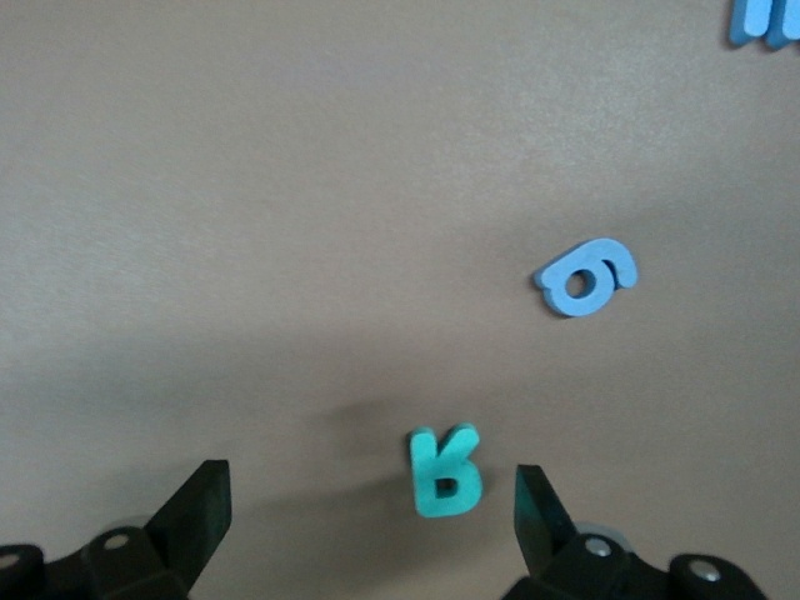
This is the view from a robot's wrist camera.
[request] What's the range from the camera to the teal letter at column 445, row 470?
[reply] 18.1 centimetres
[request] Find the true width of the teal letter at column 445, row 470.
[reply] 2.4 centimetres
